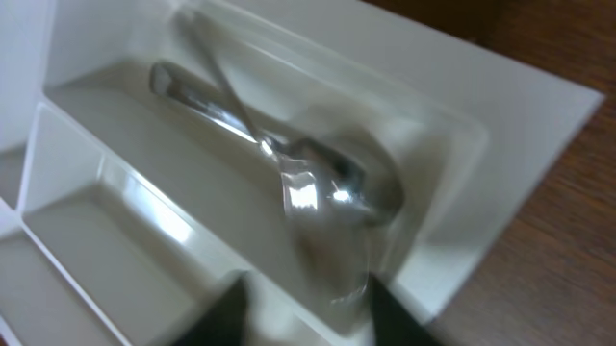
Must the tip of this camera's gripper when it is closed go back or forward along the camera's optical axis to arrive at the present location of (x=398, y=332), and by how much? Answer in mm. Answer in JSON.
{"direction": "back", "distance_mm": 36}

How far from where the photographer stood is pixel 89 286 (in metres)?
0.21

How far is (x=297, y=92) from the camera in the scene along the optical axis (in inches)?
6.90

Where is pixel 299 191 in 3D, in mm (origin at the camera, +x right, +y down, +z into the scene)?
(-3, 10, 153)

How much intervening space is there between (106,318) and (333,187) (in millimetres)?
171

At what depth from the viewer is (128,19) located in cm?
21.5

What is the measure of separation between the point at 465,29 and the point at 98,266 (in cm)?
26.7

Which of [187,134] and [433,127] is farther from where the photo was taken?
[187,134]

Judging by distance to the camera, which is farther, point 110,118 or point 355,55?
point 110,118

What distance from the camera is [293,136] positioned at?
178 millimetres

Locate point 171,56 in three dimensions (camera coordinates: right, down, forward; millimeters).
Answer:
(-92, -80, 214)

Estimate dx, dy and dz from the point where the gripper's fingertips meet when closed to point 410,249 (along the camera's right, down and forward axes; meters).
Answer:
(0.037, -0.008, 0.014)

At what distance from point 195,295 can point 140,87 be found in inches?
6.11

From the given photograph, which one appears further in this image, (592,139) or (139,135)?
(139,135)

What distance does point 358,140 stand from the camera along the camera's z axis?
160 millimetres

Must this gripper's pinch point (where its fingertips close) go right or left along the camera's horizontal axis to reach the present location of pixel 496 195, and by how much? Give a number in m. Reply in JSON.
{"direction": "right", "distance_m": 0.058}

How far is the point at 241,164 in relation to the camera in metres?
0.20

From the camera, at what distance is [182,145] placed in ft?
0.65

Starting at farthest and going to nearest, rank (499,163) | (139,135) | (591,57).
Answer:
(139,135), (591,57), (499,163)

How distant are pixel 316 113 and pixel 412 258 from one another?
3.68 inches

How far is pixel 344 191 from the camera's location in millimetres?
147

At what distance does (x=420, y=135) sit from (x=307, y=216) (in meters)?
0.07

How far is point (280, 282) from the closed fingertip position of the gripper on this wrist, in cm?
4.8

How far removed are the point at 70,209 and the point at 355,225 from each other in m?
0.23

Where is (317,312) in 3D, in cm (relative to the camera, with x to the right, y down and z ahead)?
(0.5, 5.9, 13.1)

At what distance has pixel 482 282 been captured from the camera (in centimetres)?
14.5

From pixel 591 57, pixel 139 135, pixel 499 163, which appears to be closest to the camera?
pixel 499 163
